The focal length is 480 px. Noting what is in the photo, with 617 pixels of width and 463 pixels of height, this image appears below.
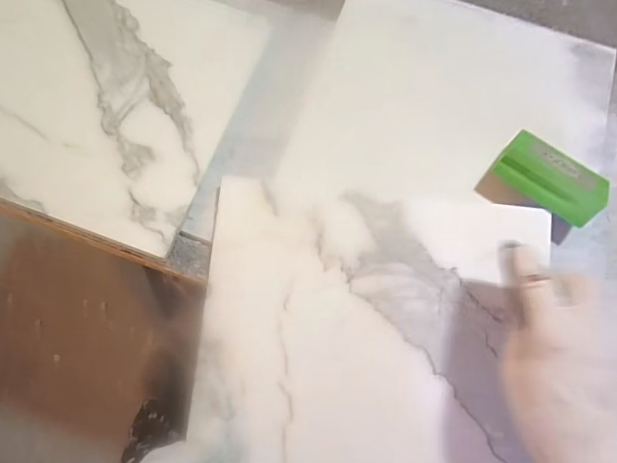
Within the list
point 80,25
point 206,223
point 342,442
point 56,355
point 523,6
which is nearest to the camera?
point 342,442

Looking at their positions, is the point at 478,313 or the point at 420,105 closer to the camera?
the point at 478,313

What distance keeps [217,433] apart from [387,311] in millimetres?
183

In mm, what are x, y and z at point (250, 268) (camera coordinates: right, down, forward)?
(-54, 34, 429)

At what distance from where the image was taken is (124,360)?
3.634 feet

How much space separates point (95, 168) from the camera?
17.53 inches

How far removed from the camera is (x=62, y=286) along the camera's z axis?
1.13 metres

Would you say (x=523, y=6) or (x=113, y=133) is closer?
(x=113, y=133)

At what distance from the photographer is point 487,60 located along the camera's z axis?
0.57m

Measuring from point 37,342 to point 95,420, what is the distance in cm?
23.9

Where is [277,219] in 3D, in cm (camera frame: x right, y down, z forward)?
(-3.1, -1.0, 45.1)

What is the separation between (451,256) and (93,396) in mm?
944

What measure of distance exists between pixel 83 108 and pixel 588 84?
1.740 ft

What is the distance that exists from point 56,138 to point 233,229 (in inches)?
7.95

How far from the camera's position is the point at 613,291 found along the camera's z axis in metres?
0.49

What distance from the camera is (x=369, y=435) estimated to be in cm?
41.3

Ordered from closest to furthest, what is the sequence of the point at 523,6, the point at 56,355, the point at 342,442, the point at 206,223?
the point at 342,442 < the point at 206,223 < the point at 523,6 < the point at 56,355

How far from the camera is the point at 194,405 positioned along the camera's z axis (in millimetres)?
388

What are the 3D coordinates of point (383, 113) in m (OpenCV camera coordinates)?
(0.072, -0.117, 0.518)

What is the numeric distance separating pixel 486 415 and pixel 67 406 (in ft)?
3.16

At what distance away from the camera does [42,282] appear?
1122mm

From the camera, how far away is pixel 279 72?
521 mm

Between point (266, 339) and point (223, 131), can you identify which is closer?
point (266, 339)
